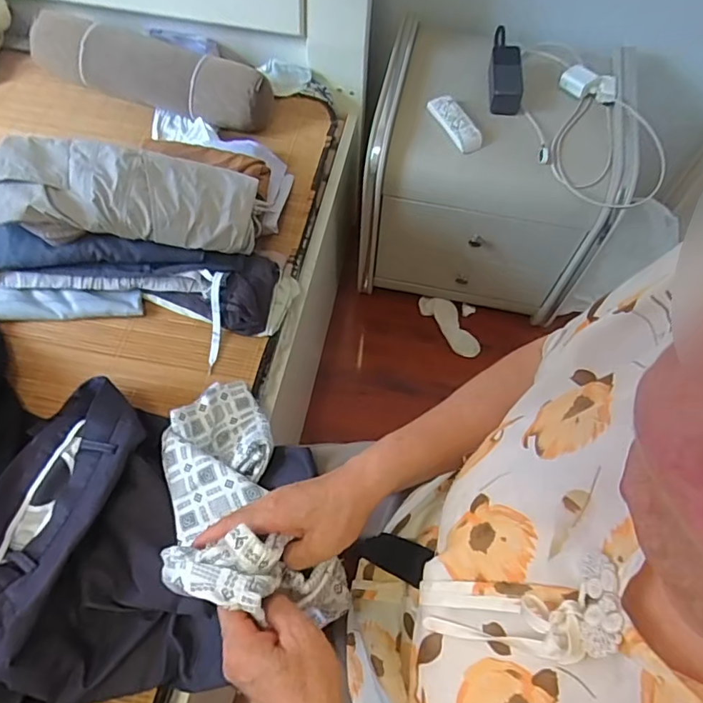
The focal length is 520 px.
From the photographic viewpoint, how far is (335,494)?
1.309 ft

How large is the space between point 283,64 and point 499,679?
1134mm

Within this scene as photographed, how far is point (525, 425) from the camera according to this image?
1.184 ft

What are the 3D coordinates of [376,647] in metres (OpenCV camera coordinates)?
(0.022, 0.257, 0.441)

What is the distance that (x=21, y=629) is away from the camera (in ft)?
1.740

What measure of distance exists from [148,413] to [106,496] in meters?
0.166

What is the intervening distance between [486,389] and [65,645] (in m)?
0.527

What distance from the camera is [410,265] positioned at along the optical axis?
1.176 metres

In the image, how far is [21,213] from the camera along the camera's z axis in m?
0.712

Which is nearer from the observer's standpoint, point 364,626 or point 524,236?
point 364,626

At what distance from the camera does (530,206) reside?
3.332 feet

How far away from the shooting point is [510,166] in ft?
3.221

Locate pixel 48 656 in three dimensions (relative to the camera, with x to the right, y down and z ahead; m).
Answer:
(-0.322, 0.324, 0.541)

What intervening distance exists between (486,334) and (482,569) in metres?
1.040

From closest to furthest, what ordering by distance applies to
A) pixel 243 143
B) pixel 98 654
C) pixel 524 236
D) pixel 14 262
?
1. pixel 98 654
2. pixel 14 262
3. pixel 243 143
4. pixel 524 236

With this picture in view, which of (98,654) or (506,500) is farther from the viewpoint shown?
(98,654)

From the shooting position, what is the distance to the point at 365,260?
4.103 ft

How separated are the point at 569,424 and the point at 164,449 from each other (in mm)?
517

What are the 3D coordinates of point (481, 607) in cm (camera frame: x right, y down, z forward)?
(8.1, 15.9, 31.7)

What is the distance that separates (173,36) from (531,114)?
2.443ft

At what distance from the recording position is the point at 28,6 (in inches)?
44.25

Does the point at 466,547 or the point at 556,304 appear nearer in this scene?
the point at 466,547

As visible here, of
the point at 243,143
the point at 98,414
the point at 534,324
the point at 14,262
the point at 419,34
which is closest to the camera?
the point at 98,414
